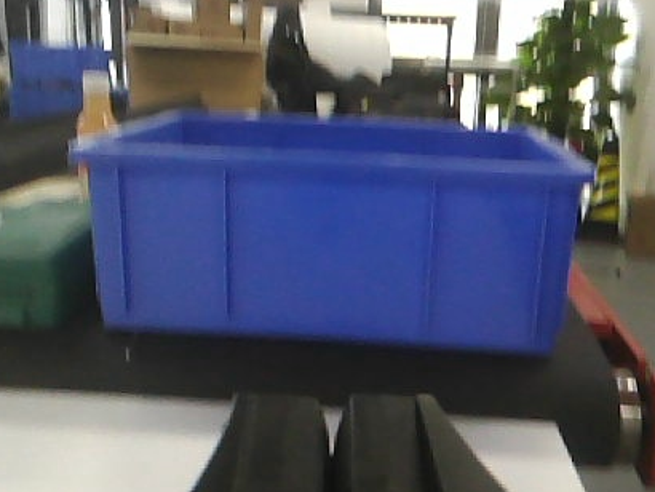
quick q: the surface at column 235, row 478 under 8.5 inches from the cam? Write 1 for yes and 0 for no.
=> 1
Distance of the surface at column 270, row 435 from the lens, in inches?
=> That's 4.1 inches.
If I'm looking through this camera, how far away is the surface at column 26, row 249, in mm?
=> The depth is 776 millimetres.
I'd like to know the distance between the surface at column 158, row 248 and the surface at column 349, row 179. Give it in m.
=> My estimate is 0.195 metres.
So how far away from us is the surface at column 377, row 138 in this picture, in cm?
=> Depth: 102.9 centimetres.
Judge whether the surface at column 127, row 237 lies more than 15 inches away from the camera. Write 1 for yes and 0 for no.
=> 1
